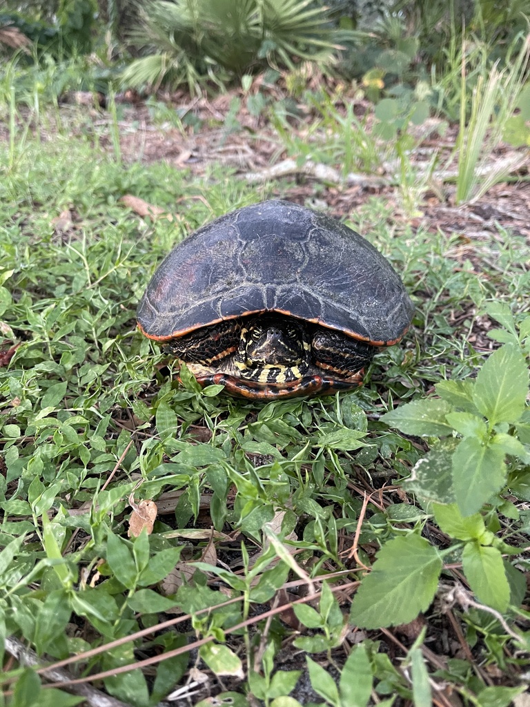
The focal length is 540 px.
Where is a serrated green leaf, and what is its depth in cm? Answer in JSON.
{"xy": [397, 583], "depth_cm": 24.0}
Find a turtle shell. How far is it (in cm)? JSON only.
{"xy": [275, 276], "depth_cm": 37.9}
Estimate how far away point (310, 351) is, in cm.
39.9
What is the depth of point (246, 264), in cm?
38.5
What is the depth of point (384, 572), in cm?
24.1
